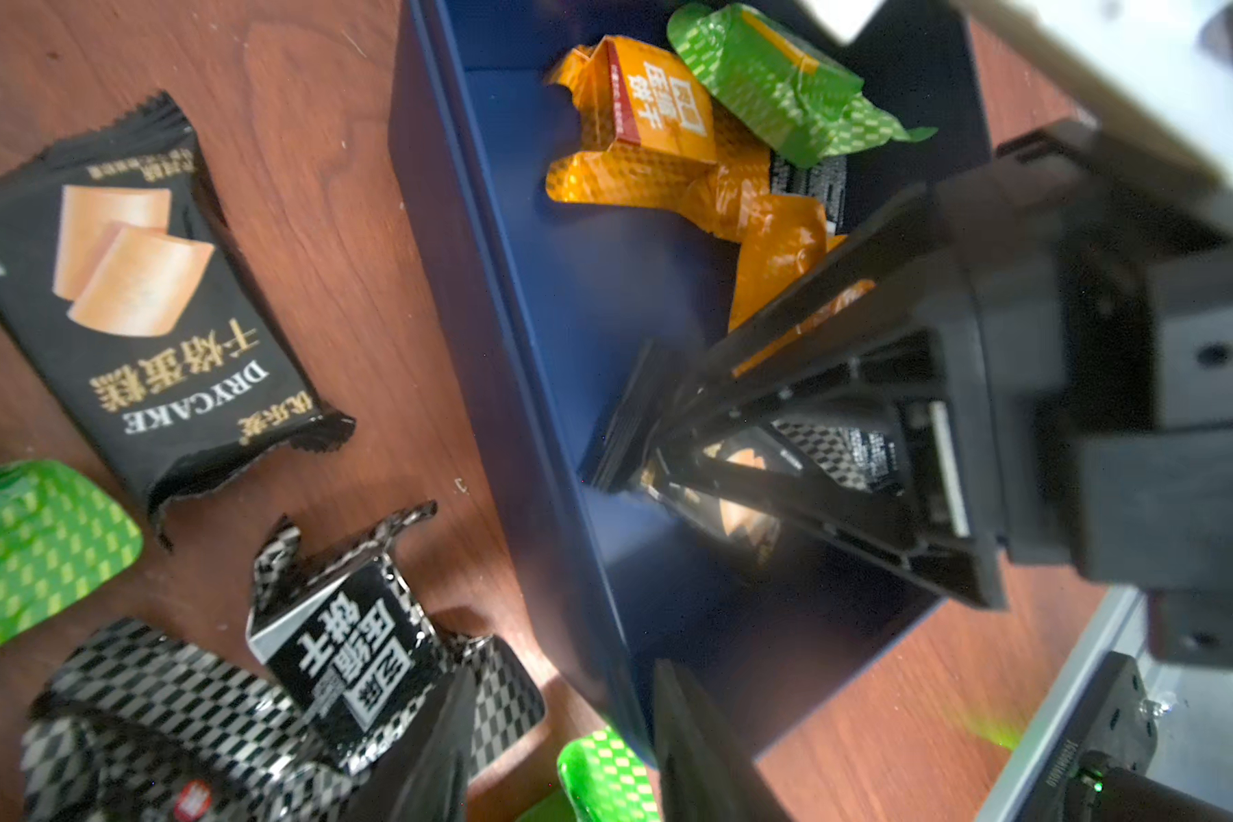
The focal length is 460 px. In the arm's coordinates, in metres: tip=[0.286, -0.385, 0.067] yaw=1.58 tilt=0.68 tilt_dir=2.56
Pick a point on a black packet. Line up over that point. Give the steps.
Black packet: pixel (94, 249)
Spot straight below the gripper: (499, 609)
Offset right in the picture ~ -0.093 m
Offset up in the picture ~ 0.085 m
Picture right, in the arm's axes = (cos(yaw), sin(yaw)) = (cos(1.58), sin(1.58)) = (-0.009, 1.000)
Picture up, in the arm's axes = (-sin(yaw), cos(yaw)) = (-1.000, -0.009)
Move = offset right * picture right + offset up * picture up = -0.093 * (-0.009, 1.000) + 0.085 * (-1.000, -0.009) = (-0.084, -0.094) m
New position = tip + move = (0.286, -0.385) + (-0.084, -0.094) = (0.202, -0.479) m
Distance to move = sqrt((-0.084)**2 + (-0.094)**2) = 0.126 m
Lined up before moving (within 0.02 m)? 0.126 >= 0.02, so no
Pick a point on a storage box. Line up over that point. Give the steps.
Storage box: pixel (555, 283)
Spot straight below the gripper: (499, 609)
Offset right in the picture ~ 0.016 m
Offset up in the picture ~ 0.098 m
Picture right, in the arm's axes = (cos(yaw), sin(yaw)) = (cos(1.58), sin(1.58)) = (-0.009, 1.000)
Picture up, in the arm's axes = (-sin(yaw), cos(yaw)) = (-1.000, -0.009)
Move = offset right * picture right + offset up * picture up = 0.016 * (-0.009, 1.000) + 0.098 * (-1.000, -0.009) = (-0.098, 0.015) m
New position = tip + move = (0.286, -0.385) + (-0.098, 0.015) = (0.188, -0.370) m
Distance to move = sqrt((-0.098)**2 + 0.015**2) = 0.099 m
Lined up before moving (within 0.02 m)? 0.099 >= 0.02, so no
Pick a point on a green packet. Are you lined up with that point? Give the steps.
Green packet: pixel (783, 87)
Spot straight below the gripper: (499, 609)
Offset right in the picture ~ 0.077 m
Offset up in the picture ~ 0.152 m
Picture right, in the arm's axes = (cos(yaw), sin(yaw)) = (cos(1.58), sin(1.58)) = (-0.009, 1.000)
Picture up, in the arm's axes = (-sin(yaw), cos(yaw)) = (-1.000, -0.009)
Move = offset right * picture right + offset up * picture up = 0.077 * (-0.009, 1.000) + 0.152 * (-1.000, -0.009) = (-0.153, 0.076) m
New position = tip + move = (0.286, -0.385) + (-0.153, 0.076) = (0.133, -0.309) m
Distance to move = sqrt((-0.153)**2 + 0.076**2) = 0.171 m
Lined up (within 0.02 m)? 0.171 >= 0.02, so no
